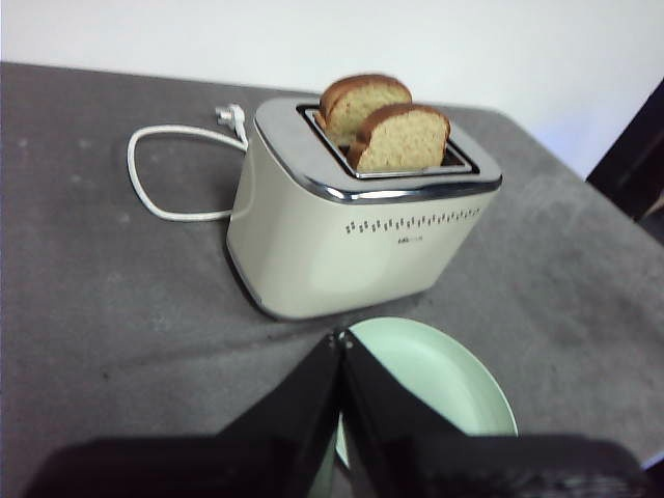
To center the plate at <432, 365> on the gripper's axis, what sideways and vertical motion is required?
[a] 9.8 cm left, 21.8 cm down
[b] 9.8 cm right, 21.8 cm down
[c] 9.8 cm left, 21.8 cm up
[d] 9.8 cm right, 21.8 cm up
b
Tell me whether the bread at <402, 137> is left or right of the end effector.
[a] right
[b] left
a
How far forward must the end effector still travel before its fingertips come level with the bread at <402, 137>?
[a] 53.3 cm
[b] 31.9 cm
b
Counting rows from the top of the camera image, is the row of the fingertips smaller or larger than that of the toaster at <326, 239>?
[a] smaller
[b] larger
b
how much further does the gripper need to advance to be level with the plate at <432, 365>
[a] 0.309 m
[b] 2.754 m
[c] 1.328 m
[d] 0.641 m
a
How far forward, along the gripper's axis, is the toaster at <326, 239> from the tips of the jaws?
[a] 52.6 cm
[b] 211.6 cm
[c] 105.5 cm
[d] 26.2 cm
d
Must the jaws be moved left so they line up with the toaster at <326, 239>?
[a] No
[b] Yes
b
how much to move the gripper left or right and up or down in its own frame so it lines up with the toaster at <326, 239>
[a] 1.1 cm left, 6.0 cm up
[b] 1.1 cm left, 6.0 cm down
b
